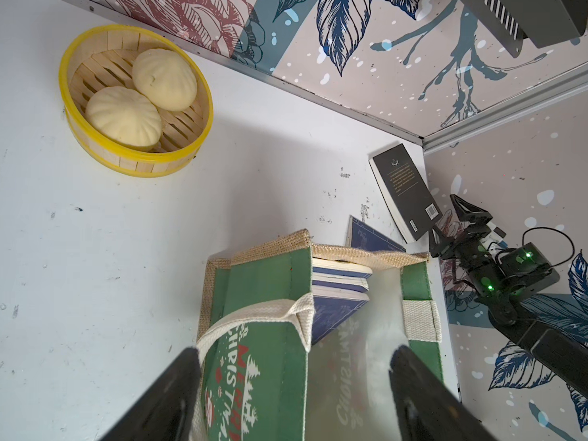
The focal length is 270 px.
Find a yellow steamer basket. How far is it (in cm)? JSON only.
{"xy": [98, 59], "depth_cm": 33.3}
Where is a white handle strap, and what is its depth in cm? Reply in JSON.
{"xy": [278, 310], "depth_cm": 20.2}
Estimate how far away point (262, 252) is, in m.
0.268
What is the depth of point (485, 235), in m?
0.568
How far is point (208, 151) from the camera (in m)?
0.421
